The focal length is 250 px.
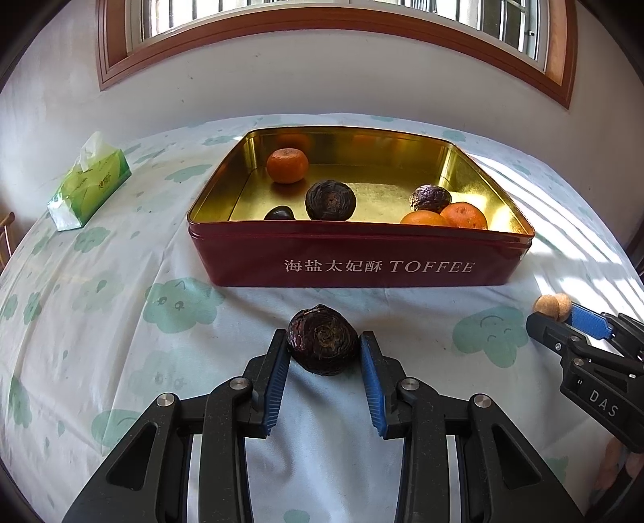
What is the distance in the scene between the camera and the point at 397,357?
125 millimetres

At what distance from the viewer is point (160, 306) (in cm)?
14.1

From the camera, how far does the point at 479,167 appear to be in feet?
0.624

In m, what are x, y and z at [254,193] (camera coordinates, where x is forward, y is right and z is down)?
(0.229, -0.068, -0.078)

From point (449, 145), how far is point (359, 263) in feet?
0.697

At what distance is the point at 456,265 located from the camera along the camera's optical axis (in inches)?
5.56

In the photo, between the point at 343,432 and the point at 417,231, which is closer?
the point at 343,432

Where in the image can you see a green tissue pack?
(88, 185)

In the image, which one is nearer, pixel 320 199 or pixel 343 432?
pixel 343 432

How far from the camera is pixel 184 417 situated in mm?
60

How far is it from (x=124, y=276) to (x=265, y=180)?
0.169 meters

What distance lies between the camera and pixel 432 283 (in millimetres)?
154

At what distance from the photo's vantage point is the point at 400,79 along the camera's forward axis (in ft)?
1.500

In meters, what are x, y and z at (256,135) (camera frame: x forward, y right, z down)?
(0.233, -0.073, -0.149)

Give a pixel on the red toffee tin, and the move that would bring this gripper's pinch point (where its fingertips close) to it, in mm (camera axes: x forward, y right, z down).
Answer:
(362, 265), offset (10, 23, -39)

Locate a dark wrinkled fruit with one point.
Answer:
(322, 340)

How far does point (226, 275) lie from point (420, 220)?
134mm

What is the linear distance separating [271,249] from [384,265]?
65 millimetres

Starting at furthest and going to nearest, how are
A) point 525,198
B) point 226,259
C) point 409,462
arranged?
point 525,198
point 226,259
point 409,462

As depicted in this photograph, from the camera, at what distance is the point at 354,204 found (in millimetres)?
185
